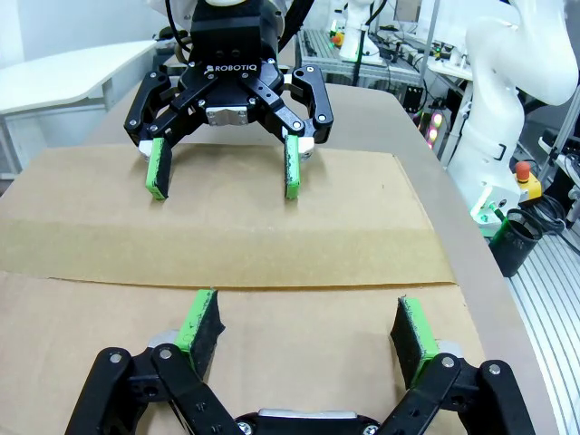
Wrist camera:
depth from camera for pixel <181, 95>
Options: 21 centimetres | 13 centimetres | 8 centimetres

21 centimetres

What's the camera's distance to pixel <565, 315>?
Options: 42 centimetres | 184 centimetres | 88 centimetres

42 centimetres

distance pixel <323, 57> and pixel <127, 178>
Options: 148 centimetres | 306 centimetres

148 centimetres

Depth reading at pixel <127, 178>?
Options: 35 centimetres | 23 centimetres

23 centimetres

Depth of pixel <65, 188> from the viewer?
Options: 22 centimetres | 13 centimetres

22 centimetres

